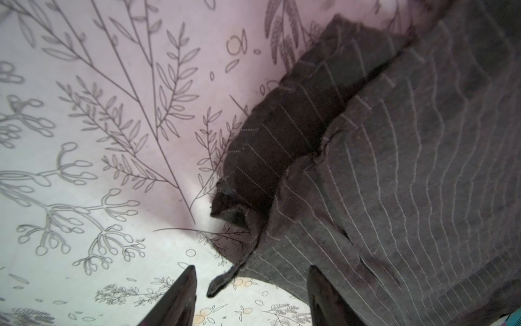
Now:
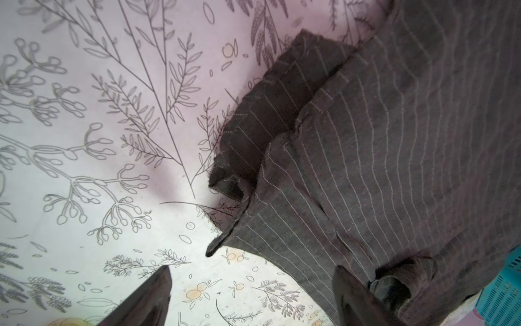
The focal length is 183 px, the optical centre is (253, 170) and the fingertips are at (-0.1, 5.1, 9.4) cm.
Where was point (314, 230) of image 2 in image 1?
[335, 259]
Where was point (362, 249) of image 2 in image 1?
[388, 273]
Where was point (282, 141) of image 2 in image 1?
[302, 165]
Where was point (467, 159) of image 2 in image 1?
out of view
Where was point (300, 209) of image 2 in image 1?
[320, 237]
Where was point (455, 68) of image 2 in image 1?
out of view
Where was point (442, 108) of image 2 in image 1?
[514, 115]
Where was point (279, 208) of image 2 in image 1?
[295, 238]
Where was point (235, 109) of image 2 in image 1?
[243, 121]
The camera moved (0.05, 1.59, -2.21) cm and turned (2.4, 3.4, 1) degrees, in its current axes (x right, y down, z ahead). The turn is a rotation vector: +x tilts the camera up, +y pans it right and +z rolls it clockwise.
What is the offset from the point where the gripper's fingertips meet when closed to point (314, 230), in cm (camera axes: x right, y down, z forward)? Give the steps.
In image 1: (335, 259)
Lens distortion: small
Without the rotation = (335, 259) rotated by (-2.4, -3.4, -1) degrees = (325, 265)
Shift in y = 265 - 230 = 35 px
Pixels from centre = 265 - 170 = 95 px
Depth = (focal length × move down - pixels from centre × move ahead) / shift = (183 × 1.59 - 95 × (-2.21)) / 35 = (290.97 - (-209.95)) / 35 = 500.92 / 35 = 14.3 cm
Right of the camera ≈ 4.8 cm
Down from the camera ≈ 4.4 cm
From the fingertips = (right, down, depth) - fingertips = (4.8, 4.4, 14.3) - (-0.1, 5.1, 9.4) = (4.9, -0.7, 4.9) cm
Between the fingers? no
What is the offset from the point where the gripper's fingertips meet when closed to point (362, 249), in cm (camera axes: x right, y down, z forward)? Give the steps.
In image 1: (388, 273)
Lens distortion: small
Without the rotation = (388, 273) rotated by (-2.4, -3.4, -1) degrees = (377, 277)
Shift in y = 277 - 249 = 28 px
Pixels from centre = 277 - 170 = 107 px
Depth = (focal length × move down - pixels from centre × move ahead) / shift = (183 × 1.59 - 107 × (-2.21)) / 28 = (290.97 - (-236.47)) / 28 = 527.44 / 28 = 18.8 cm
Right of the camera ≈ 11.2 cm
Down from the camera ≈ 7.6 cm
From the fingertips = (right, down, depth) - fingertips = (11.2, 7.6, 18.8) - (-0.1, 5.1, 9.4) = (11.3, 2.5, 9.4) cm
Between the fingers? no
